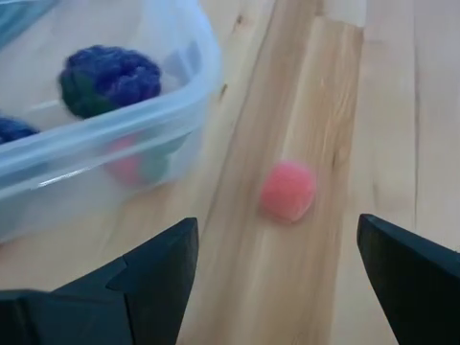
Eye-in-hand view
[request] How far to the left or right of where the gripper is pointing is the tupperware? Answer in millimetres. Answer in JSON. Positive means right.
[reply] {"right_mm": -92}
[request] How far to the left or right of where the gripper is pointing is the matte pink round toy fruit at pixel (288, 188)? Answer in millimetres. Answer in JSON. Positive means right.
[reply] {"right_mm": 11}
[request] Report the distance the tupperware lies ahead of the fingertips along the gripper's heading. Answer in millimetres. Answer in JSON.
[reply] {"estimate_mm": 5}
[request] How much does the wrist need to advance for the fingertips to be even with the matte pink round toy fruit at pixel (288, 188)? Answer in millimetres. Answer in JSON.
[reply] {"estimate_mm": 58}
